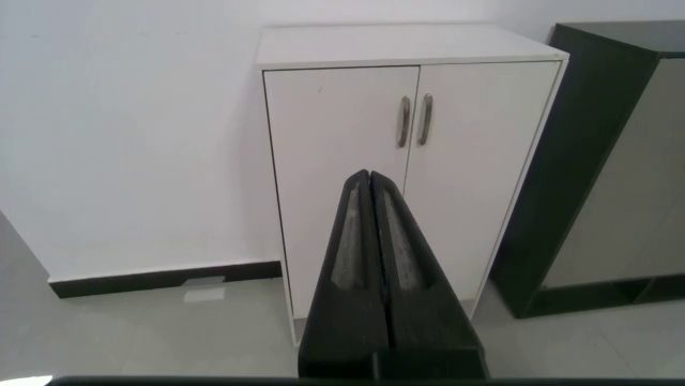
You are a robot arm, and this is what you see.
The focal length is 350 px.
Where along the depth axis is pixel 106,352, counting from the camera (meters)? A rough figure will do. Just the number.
0.93
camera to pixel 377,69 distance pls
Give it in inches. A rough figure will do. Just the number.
21
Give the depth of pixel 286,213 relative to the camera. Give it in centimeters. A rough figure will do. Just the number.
67
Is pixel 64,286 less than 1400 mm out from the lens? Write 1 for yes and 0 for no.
1
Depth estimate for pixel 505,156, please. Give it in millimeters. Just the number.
671
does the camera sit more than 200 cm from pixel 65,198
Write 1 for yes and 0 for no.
0
